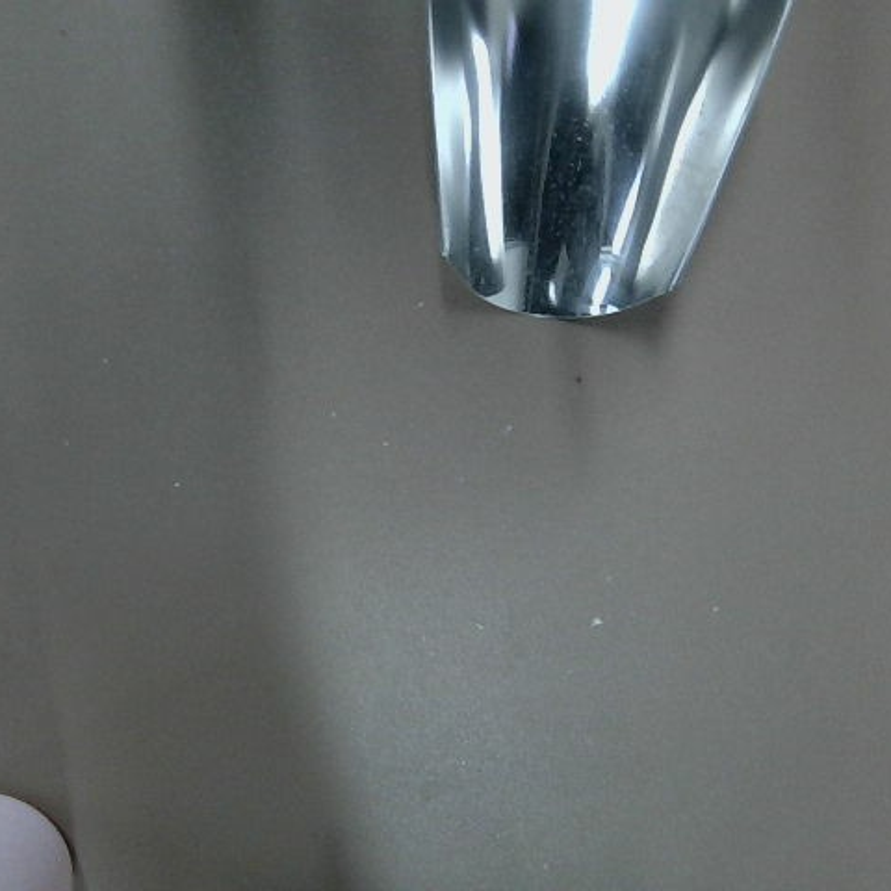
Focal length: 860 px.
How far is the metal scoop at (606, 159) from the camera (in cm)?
24.5
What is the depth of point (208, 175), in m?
0.26
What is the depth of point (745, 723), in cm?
29.1
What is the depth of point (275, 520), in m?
0.28
